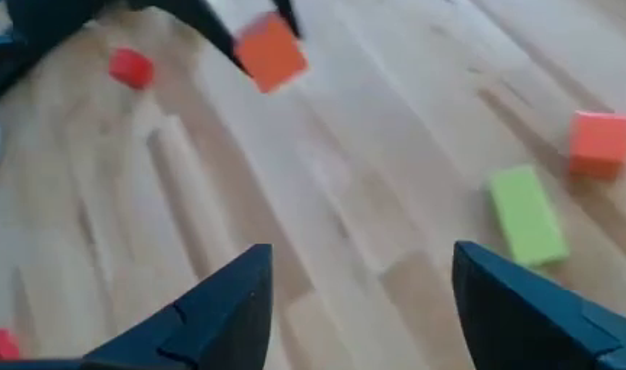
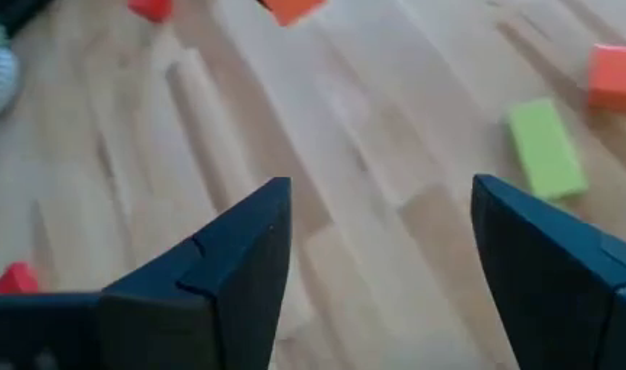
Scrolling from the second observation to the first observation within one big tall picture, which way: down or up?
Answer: up
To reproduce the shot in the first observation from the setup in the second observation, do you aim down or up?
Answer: up
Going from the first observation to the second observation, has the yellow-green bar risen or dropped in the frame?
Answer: risen
